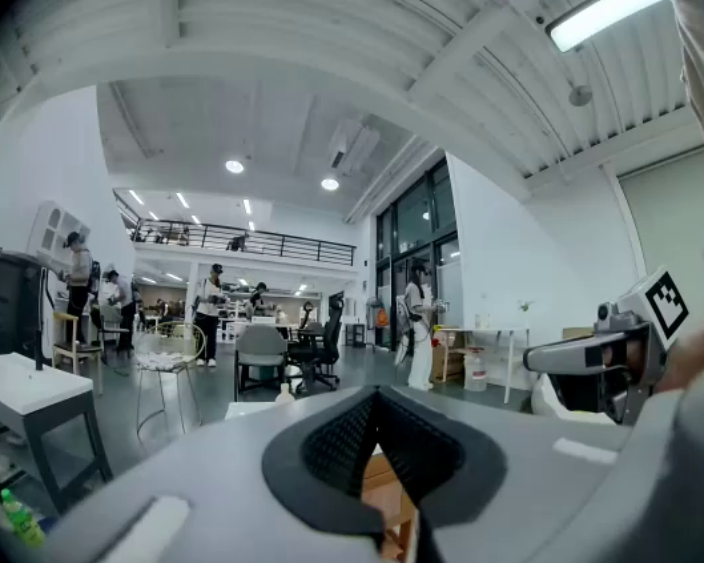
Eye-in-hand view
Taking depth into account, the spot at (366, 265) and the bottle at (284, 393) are 6.0 m apart.
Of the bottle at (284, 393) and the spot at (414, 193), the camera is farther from the spot at (414, 193).
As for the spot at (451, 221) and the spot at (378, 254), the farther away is the spot at (378, 254).
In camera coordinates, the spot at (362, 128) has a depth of 4.3 m.
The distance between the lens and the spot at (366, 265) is 6.6 m.
